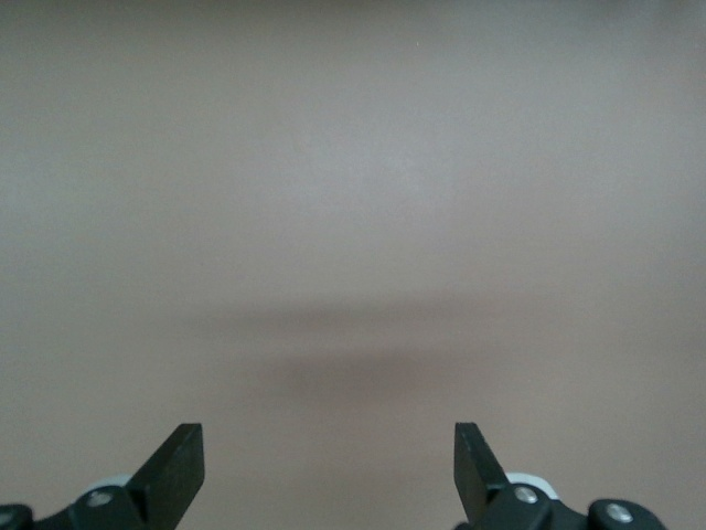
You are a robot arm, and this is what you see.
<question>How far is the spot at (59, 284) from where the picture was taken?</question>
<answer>approx. 54.1 centimeters</answer>
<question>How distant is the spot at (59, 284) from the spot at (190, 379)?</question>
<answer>approx. 20.6 centimeters</answer>
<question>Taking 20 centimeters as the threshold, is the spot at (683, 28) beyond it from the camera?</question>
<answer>yes</answer>
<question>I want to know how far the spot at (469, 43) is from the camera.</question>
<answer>approx. 50.8 centimeters</answer>
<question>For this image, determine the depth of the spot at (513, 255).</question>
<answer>approx. 53.6 centimeters</answer>
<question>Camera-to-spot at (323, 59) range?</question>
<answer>approx. 51.0 centimeters</answer>
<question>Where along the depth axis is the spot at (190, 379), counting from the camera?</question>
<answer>approx. 55.4 centimeters</answer>
